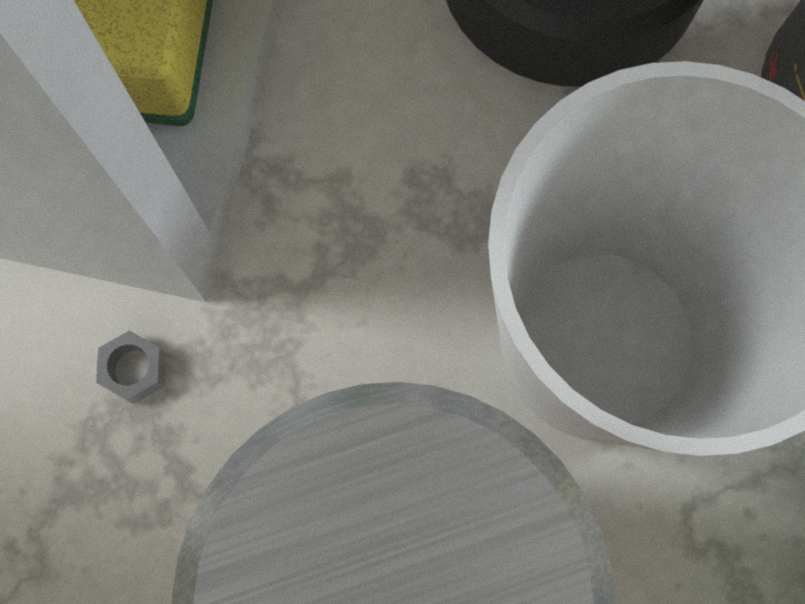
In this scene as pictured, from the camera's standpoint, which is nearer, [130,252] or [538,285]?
[130,252]

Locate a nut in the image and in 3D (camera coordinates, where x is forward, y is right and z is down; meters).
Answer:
(113, 355), at (0.278, -0.077, 0.014)

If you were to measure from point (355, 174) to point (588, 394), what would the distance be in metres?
0.089

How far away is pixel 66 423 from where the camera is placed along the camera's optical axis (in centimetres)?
27.9

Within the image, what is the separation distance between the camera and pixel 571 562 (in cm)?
15.3

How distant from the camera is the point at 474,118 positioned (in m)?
0.300

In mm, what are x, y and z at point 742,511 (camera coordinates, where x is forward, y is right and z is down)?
(275, 89, 55)

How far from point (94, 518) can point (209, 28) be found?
13.6 cm

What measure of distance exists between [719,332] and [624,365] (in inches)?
1.08

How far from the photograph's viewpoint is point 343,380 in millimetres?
282

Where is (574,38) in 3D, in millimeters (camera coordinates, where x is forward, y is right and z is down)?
(271, 45, -68)

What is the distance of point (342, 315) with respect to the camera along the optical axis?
0.286m

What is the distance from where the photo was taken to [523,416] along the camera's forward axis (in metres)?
0.280

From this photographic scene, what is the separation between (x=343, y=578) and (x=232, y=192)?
16.1 centimetres

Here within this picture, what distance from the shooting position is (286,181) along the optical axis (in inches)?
11.62

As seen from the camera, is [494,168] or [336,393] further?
[494,168]

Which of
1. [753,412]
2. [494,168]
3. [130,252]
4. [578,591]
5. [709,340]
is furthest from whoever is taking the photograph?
[494,168]

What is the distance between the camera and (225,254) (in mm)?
290
